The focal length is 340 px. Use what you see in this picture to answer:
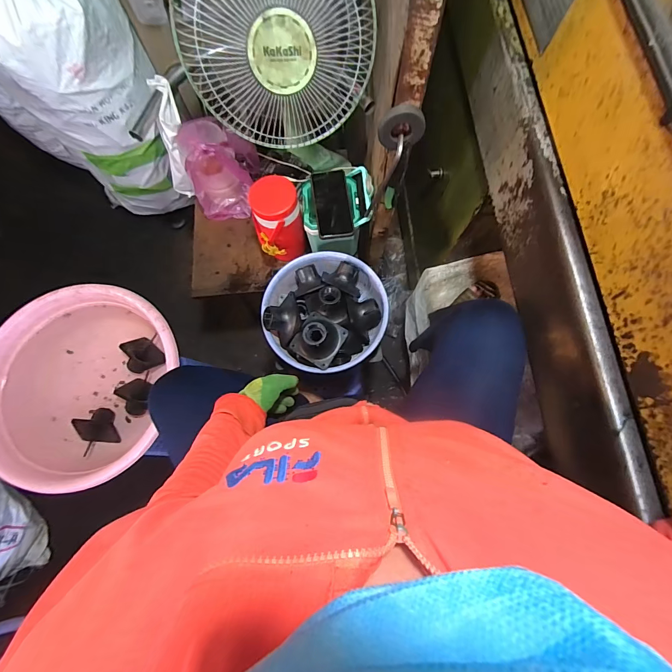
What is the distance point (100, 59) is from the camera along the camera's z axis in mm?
825

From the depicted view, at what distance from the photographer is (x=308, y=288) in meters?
0.755

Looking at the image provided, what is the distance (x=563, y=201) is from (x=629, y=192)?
0.341 ft

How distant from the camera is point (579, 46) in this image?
0.447m

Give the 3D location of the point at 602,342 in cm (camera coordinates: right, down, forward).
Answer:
(33.9, 0.8, 43.5)

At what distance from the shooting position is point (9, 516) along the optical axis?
107.6cm

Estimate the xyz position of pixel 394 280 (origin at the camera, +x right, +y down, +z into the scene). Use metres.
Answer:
(0.210, -0.198, 1.221)

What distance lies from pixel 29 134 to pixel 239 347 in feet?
3.636

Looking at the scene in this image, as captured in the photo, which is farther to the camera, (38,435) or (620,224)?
(38,435)

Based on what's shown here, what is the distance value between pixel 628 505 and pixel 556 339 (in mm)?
217

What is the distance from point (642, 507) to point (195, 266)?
0.977 meters

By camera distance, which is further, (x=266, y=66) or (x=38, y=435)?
(x=38, y=435)

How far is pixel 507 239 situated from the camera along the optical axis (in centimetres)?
60.5

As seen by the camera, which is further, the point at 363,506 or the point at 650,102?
the point at 650,102

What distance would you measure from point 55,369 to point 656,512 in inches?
44.36

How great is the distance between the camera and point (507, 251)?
2.002ft

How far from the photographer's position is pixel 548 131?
20.21 inches

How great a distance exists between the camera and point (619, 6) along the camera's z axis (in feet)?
1.268

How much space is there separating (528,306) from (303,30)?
1.923 ft

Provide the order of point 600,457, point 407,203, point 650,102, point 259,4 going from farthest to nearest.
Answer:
point 407,203 > point 259,4 > point 600,457 > point 650,102

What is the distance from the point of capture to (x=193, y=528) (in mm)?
221

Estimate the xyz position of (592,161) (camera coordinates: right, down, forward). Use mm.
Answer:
(327, -222, 435)

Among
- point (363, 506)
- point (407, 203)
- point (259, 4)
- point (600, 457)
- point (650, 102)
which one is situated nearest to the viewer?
point (363, 506)
